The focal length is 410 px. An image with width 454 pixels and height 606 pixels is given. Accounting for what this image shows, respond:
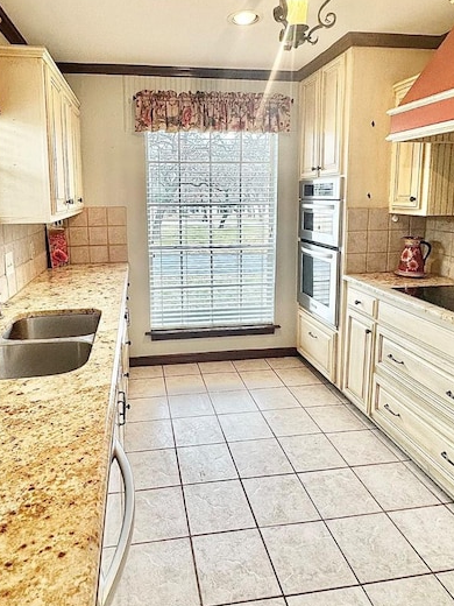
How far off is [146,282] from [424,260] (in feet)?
6.83

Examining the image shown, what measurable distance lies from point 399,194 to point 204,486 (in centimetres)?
214

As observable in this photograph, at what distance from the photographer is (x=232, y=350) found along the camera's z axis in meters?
3.72

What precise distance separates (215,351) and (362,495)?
5.73 ft

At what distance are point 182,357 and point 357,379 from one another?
1.47 meters

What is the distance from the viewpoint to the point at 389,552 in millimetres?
1899

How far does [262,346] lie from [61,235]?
198cm

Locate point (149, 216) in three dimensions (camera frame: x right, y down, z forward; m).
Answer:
(-0.65, -0.74, 3.28)

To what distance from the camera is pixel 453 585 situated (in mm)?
1781

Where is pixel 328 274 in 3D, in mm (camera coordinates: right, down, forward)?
(731, -236, 3082)

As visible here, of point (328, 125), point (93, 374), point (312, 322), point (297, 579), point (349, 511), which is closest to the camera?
point (93, 374)

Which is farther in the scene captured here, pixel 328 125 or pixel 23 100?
pixel 328 125

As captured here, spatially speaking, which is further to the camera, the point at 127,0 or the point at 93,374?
the point at 127,0

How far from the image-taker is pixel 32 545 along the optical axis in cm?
70

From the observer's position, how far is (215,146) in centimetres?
321

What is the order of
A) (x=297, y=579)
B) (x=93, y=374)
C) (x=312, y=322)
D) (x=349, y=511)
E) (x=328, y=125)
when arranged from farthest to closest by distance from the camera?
1. (x=312, y=322)
2. (x=328, y=125)
3. (x=349, y=511)
4. (x=297, y=579)
5. (x=93, y=374)

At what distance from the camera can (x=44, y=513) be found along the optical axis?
76 cm

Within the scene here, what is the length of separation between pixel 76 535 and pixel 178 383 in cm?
258

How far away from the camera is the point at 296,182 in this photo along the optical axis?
11.4 ft

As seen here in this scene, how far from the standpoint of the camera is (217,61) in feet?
9.43

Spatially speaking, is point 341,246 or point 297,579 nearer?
point 297,579

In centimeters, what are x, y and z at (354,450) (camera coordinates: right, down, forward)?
(71, 82, 257)

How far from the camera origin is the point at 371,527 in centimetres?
202
